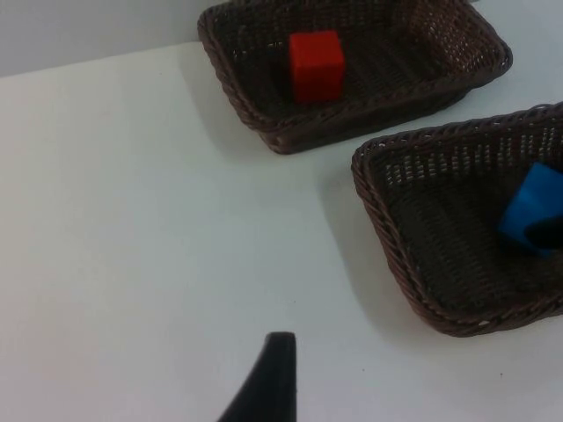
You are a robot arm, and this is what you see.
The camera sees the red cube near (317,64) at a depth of 530 mm.
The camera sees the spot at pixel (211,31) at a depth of 551 mm.
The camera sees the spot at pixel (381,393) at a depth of 422 mm.
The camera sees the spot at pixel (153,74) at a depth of 614 mm.
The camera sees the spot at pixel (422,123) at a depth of 584 mm.
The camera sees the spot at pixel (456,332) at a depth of 390 mm.
